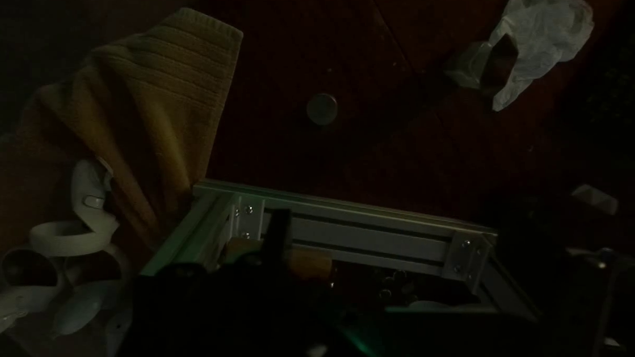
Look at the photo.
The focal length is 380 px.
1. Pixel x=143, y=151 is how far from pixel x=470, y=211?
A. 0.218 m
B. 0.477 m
B. 0.477 m
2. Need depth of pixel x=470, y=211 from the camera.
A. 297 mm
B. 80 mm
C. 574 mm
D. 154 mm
C. 574 mm
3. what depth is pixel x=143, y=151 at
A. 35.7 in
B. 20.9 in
B. 20.9 in
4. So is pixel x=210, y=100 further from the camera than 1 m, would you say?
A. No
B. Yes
A. No
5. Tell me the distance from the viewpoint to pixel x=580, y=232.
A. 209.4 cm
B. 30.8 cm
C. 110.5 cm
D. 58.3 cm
D. 58.3 cm
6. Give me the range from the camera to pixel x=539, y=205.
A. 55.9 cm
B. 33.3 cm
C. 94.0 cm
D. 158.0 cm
A. 55.9 cm
